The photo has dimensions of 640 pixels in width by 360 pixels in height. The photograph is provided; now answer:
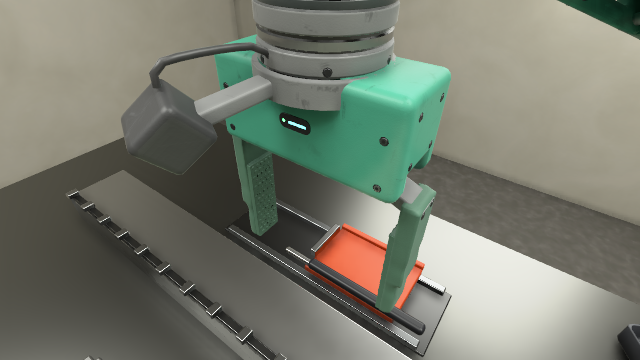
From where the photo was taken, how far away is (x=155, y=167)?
67.8cm

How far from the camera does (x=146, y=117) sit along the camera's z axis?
0.116 meters

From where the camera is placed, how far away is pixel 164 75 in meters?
2.221

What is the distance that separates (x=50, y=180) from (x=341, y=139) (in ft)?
2.355

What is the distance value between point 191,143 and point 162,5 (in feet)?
7.780

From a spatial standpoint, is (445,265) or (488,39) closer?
(445,265)

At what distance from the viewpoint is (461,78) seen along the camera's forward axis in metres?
1.767

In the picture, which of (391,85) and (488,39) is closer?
(391,85)

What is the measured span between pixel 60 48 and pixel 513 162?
2.451 m

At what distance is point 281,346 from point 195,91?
2.431 meters

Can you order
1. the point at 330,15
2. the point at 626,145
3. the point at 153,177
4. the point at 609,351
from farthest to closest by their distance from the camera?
the point at 626,145 → the point at 153,177 → the point at 609,351 → the point at 330,15

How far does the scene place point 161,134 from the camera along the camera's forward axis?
0.381ft

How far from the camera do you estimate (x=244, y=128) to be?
0.188 metres

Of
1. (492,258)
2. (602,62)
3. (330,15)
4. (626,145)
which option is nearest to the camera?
(330,15)

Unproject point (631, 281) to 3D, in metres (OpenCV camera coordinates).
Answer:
(1.267, 0.413, 1.362)

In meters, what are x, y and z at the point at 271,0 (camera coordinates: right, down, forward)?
(-0.018, -0.067, 0.126)

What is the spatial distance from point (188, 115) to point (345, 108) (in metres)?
0.061

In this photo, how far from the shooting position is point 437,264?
19.54 inches

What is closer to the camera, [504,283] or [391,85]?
[391,85]

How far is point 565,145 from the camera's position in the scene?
1.634 m

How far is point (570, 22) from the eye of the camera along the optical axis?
140.1cm

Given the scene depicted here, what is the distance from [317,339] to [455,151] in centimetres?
185.6

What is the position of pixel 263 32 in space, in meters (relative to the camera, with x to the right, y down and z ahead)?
(-0.023, -0.061, 0.138)
